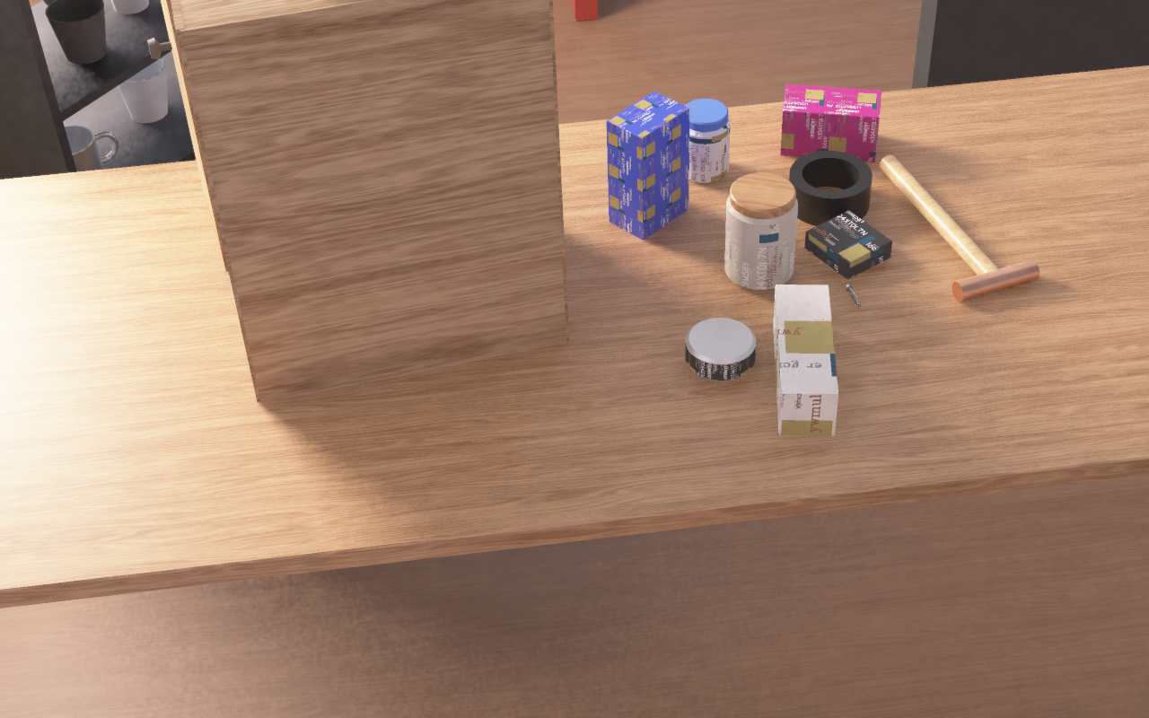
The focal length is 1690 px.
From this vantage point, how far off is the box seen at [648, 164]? 2.17 meters
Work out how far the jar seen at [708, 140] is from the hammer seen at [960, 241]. 0.36 meters
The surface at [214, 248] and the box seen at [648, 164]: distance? 0.59 meters
